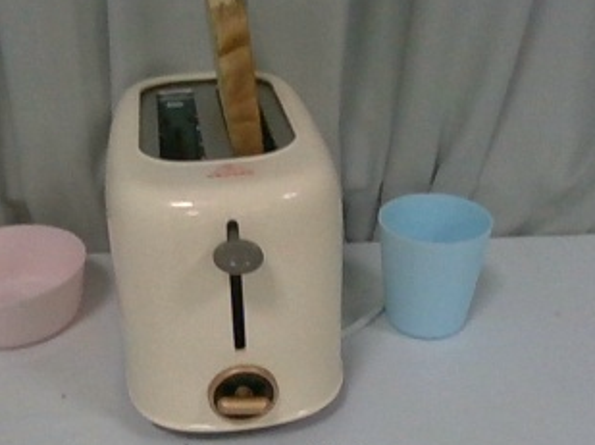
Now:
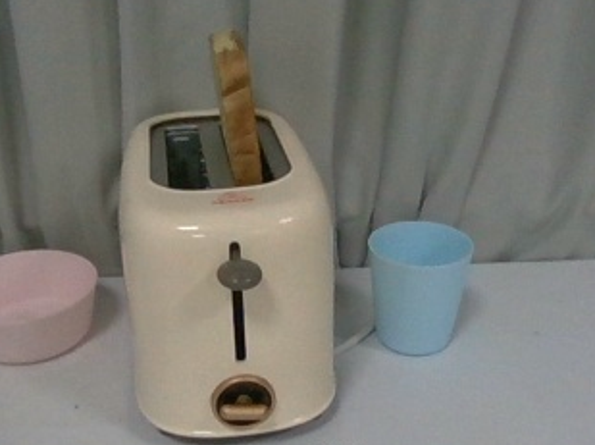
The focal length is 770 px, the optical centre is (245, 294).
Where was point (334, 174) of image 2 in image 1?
[340, 142]
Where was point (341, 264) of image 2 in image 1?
[349, 239]
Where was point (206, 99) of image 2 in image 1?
[202, 60]
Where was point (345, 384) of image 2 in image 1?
[353, 371]
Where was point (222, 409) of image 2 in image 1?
[220, 402]
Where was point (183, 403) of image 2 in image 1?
[178, 395]
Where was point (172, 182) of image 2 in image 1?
[164, 152]
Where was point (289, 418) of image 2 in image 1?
[293, 411]
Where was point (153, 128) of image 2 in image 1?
[143, 93]
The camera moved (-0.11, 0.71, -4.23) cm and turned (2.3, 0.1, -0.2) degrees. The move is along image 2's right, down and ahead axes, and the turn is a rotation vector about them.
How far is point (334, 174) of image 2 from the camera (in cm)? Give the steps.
Match in image 1: (340, 142)
Lens distortion: small
Without the rotation = (340, 142) rotated by (-2.3, -0.1, 0.2) degrees = (338, 174)
Parallax in x = 338 - 334 = 4 px, too small to triangulate
Depth ≈ 63.8 cm
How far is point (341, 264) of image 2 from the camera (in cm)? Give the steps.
Match in image 1: (349, 239)
Lens distortion: small
Without the rotation = (349, 239) rotated by (-2.3, -0.1, 0.2) degrees = (348, 270)
Parallax in x = 348 - 341 = 7 px, too small to triangulate
Depth ≈ 69.2 cm
